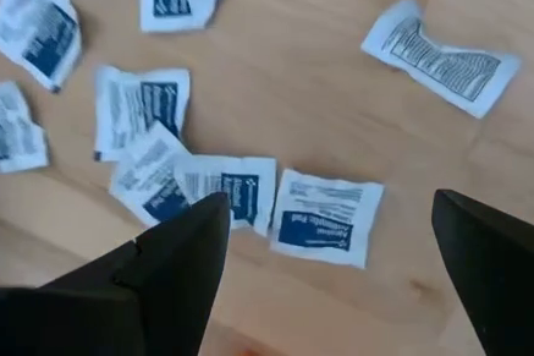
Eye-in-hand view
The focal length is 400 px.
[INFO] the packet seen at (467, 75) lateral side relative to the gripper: right
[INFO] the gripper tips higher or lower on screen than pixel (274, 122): lower
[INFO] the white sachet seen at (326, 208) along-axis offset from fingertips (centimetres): 7.5
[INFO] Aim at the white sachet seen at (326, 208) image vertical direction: down
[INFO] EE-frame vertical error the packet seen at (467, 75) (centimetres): 2.1 up
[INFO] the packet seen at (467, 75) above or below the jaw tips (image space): above
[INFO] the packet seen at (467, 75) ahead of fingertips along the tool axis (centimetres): 7.4
